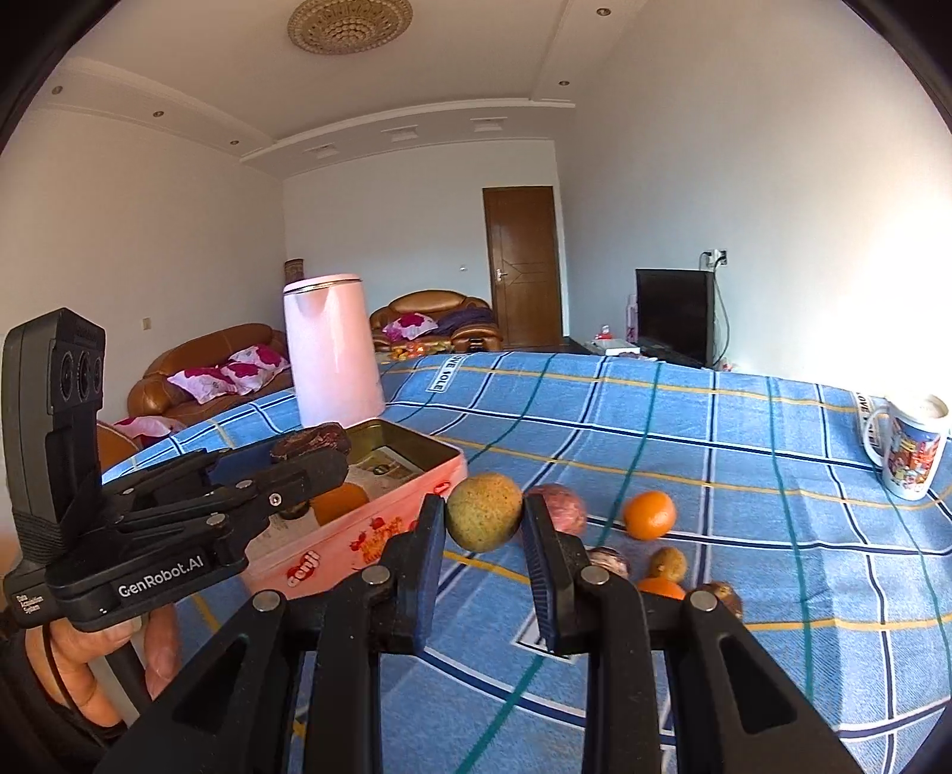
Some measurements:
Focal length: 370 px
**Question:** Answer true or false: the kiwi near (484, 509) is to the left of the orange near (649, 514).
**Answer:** true

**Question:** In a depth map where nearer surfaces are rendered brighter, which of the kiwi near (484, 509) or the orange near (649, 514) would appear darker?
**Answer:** the orange

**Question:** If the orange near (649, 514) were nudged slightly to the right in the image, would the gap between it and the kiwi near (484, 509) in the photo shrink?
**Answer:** no

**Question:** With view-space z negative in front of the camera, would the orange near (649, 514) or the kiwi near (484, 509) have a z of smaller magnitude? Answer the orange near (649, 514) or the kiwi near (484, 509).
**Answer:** the kiwi

